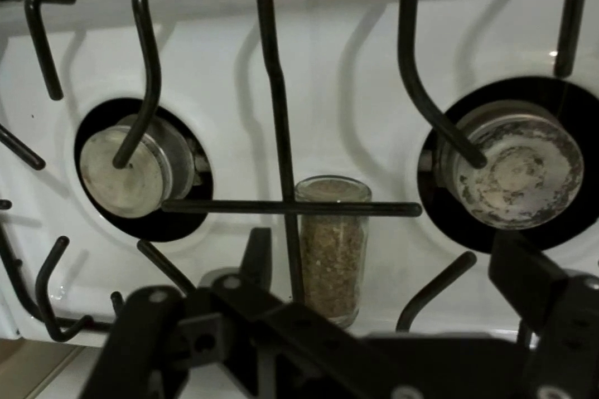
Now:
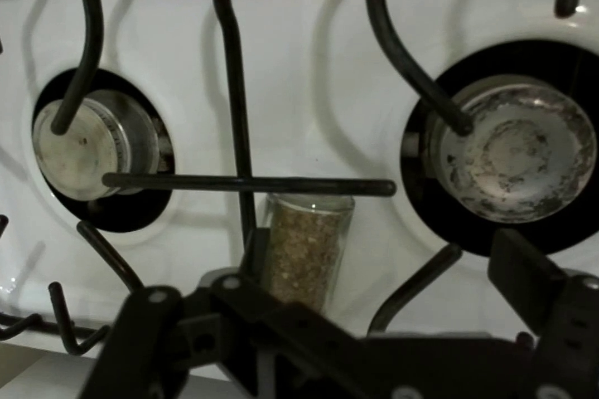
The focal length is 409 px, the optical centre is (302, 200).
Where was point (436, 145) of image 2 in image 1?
[447, 161]
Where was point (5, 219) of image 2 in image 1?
[66, 240]
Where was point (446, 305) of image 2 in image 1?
[455, 293]
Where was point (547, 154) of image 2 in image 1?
[543, 174]
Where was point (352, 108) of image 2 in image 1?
[374, 133]
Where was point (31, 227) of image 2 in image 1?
[75, 238]
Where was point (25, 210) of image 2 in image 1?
[67, 222]
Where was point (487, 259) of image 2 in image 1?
[488, 256]
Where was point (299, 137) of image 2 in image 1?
[327, 157]
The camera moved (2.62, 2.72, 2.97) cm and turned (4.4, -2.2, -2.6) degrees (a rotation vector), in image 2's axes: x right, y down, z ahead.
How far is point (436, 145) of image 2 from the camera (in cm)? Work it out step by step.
In image 1: (447, 161)
Lens distortion: small
With the camera's turn undone = (447, 161) rotated by (-4.4, 2.2, 2.6) degrees = (465, 199)
Shift in y = 199 - 145 = 54 px
Pixels from centre = 199 - 200 = -1 px
Depth = (focal length * move down - pixels from centre * move ahead) / shift = (409 * 2.72 - (-1) * 2.97) / 54 = (1112.48 - (-2.97)) / 54 = 1115.45 / 54 = 20.7 cm
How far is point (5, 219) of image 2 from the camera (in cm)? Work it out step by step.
In image 1: (66, 240)
Lens distortion: small
With the camera's turn undone = (66, 240) rotated by (-4.4, 2.2, 2.6) degrees = (82, 260)
Shift in x = 82 - 5 = 77 px
Pixels from centre = 82 - 302 = -220 px
Depth = (focal length * move right - pixels from centre * move ahead) / shift = (409 * 2.62 - (-220) * 2.97) / 77 = (1071.58 - (-653.4)) / 77 = 1724.98 / 77 = 22.4 cm
